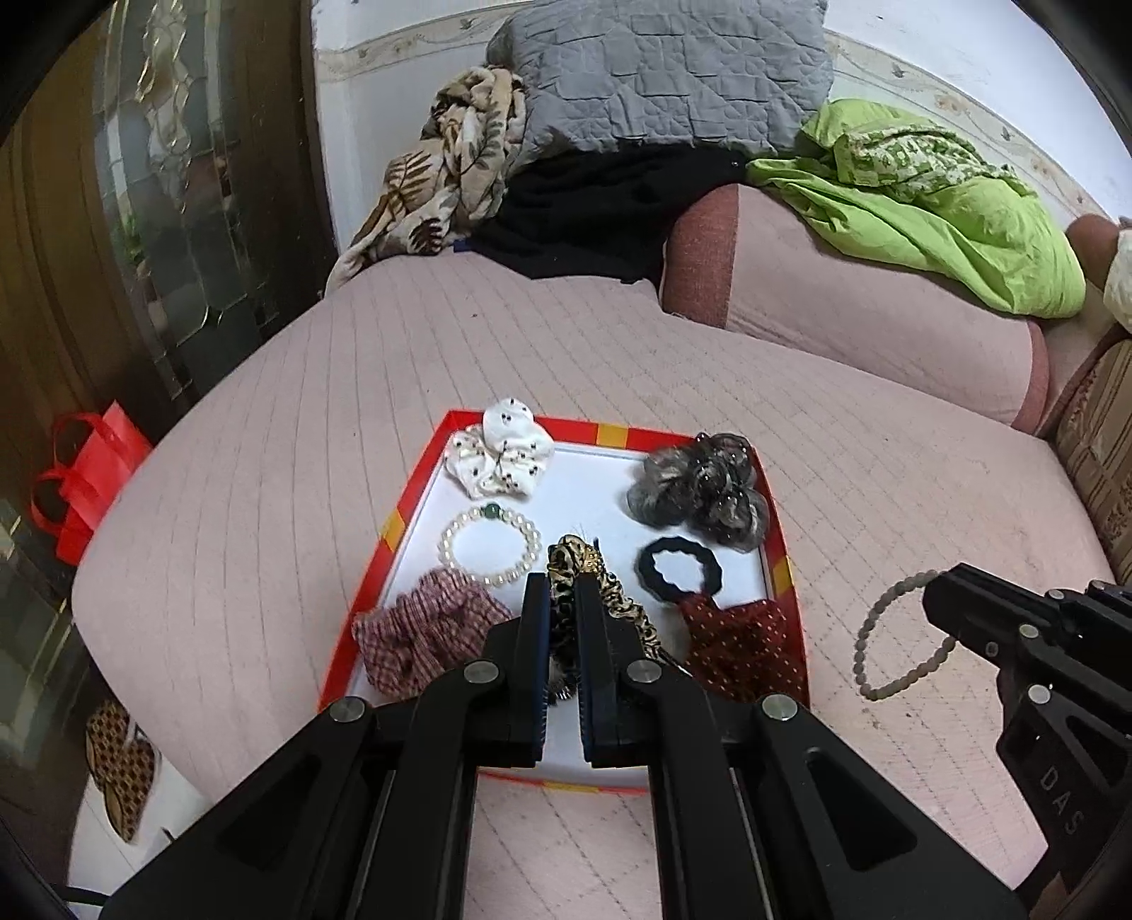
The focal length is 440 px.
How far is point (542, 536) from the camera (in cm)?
30.1
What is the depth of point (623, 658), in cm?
8.6
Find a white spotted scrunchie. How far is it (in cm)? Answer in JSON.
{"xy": [501, 455], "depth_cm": 30.7}
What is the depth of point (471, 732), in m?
0.065
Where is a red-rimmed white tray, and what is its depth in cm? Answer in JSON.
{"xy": [579, 496], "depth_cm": 32.9}
